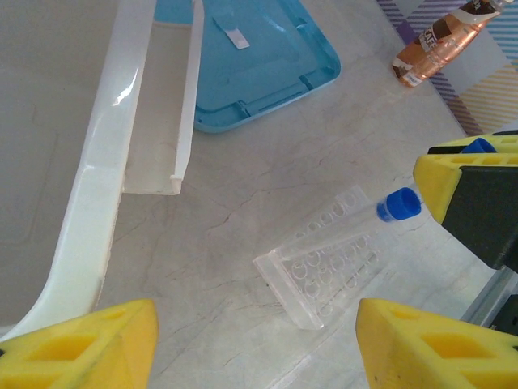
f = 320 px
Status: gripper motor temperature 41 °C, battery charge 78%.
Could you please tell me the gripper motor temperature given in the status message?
The gripper motor temperature is 41 °C.
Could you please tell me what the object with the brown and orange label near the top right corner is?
A bottle
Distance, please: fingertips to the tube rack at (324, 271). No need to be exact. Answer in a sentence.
Measured at the fingertips, my distance to the tube rack at (324, 271) is 24cm.
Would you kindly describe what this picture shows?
A gripper with yellow fingers is above a pale marbled surface holding a clear plastic rack, a clear tube with a blue cap, a white bin, a blue lid and a bottle.
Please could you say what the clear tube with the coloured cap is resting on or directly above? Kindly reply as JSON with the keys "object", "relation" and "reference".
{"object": "clear tube", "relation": "on", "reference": "clear plastic rack"}
